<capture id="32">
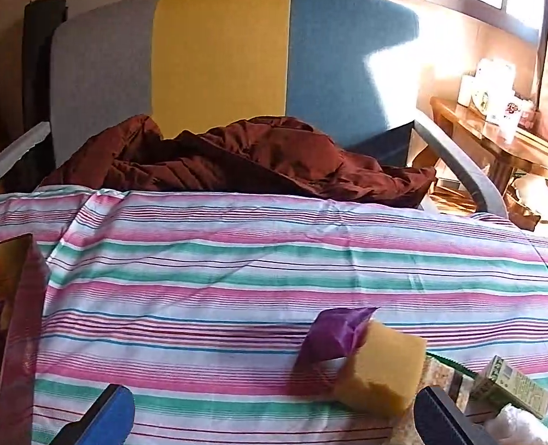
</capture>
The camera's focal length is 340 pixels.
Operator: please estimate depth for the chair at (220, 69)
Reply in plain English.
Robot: 85.6 cm or so.
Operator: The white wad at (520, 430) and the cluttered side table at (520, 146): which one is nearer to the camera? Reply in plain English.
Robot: The white wad is closer.
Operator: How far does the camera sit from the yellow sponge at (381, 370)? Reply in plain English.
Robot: 21.4 cm.
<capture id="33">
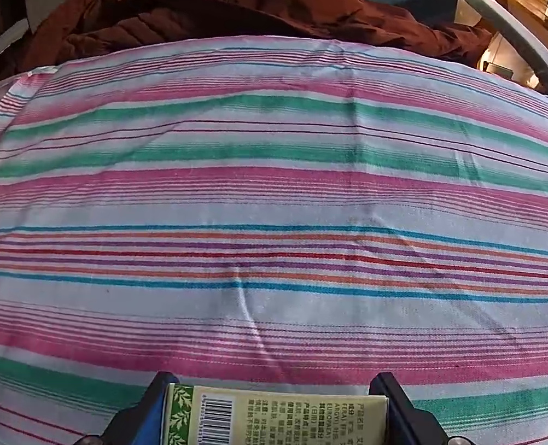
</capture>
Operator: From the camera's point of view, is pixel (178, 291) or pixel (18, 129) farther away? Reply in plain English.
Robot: The farther one is pixel (18, 129).
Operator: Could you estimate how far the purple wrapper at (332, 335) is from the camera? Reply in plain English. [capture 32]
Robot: About 22.7 cm from the camera.
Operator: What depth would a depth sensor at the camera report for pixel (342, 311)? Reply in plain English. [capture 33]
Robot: Roughly 13.5 cm.
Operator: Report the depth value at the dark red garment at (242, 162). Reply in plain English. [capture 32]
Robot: Looks like 53.0 cm.
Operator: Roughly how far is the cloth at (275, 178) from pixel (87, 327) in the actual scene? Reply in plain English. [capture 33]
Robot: They're about 11.9 cm apart.
